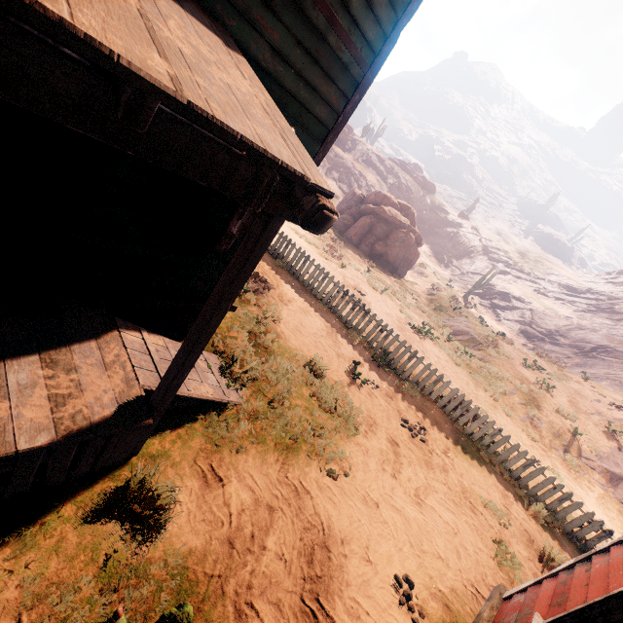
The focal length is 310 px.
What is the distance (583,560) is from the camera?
11.5 feet

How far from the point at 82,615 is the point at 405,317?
14720 millimetres

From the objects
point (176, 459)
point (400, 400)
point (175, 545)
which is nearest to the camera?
point (175, 545)

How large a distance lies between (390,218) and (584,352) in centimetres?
2367

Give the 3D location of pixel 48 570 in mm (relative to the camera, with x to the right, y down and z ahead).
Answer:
(-2161, 2129, 2557)

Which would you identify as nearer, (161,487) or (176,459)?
(161,487)

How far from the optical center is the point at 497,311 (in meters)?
38.3

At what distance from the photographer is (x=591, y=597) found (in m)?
2.75

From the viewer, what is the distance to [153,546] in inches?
120

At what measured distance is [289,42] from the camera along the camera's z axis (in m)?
3.28

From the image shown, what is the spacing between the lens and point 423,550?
4.93m

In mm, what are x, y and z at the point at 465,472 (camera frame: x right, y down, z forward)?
(3740, 3905, 7551)

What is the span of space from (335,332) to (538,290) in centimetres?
4809

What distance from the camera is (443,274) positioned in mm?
45938

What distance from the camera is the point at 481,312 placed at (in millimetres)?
37094

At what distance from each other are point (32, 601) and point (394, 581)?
13.3ft

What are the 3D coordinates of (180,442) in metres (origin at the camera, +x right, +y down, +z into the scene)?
(-1.71, 1.71, 4.07)

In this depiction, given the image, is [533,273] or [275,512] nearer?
[275,512]

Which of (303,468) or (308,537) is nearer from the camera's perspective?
(308,537)

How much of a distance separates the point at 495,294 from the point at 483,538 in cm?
4114

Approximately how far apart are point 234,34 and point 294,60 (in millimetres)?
733

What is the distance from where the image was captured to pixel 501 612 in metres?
3.64

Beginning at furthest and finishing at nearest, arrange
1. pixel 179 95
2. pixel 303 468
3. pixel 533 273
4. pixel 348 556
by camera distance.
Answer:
pixel 533 273, pixel 303 468, pixel 348 556, pixel 179 95
